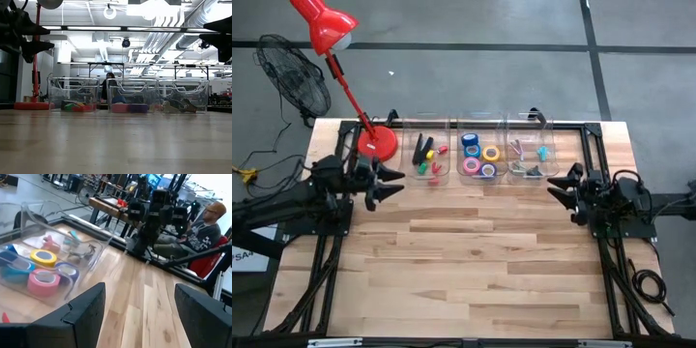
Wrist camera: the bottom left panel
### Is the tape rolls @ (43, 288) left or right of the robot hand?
left

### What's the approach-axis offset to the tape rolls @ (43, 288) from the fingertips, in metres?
0.197

